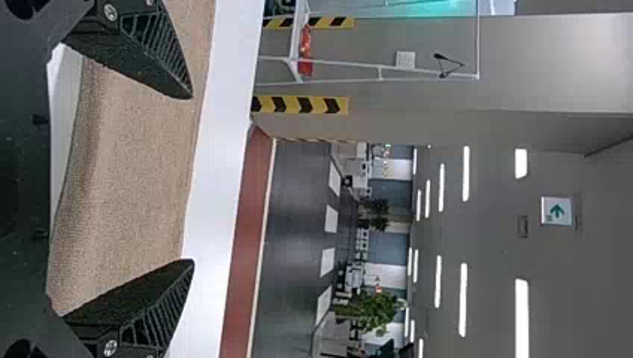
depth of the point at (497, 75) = 203.5 cm.
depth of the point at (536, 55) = 201.5 cm.
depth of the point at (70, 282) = 24.5 cm.
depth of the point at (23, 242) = 10.1 cm.
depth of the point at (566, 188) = 284.4 cm.
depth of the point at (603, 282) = 230.8 cm.
